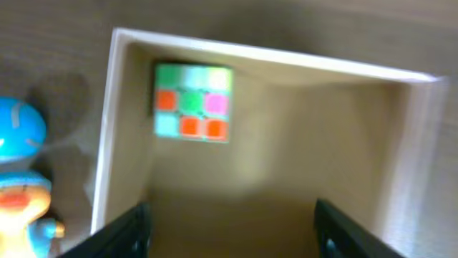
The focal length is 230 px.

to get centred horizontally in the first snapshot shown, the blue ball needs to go right.
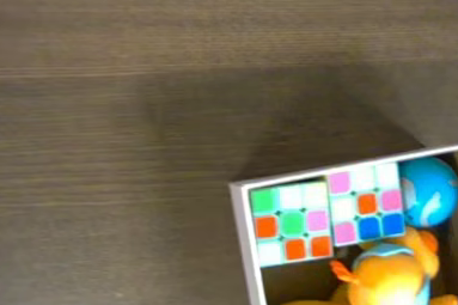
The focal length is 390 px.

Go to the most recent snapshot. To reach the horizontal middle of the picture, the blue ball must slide left.
